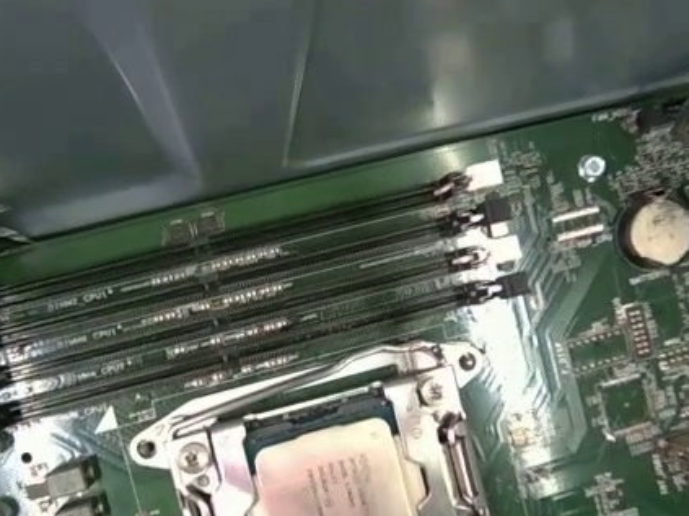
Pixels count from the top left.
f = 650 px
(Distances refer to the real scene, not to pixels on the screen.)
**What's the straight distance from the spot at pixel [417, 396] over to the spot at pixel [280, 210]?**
~65 millimeters

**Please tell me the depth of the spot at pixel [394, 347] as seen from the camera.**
~181 millimeters

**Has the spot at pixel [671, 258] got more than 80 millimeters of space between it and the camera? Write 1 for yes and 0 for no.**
1

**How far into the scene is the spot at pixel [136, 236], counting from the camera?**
~178 millimeters

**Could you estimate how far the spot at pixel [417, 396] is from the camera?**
~180 millimeters

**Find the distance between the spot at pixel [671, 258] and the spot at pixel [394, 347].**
~87 millimeters

